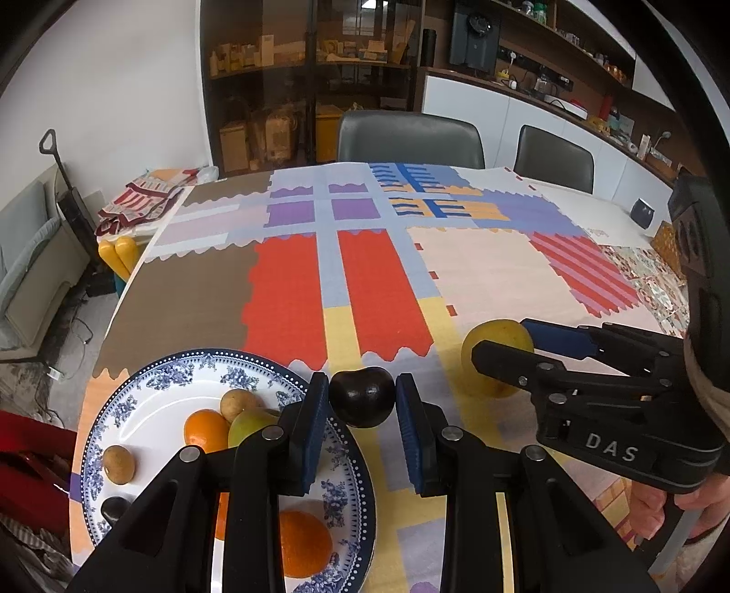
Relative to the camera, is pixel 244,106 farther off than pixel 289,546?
Yes.
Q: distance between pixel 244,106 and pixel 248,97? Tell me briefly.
About 0.043 metres.
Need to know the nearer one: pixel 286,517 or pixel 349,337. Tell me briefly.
Going with pixel 286,517.
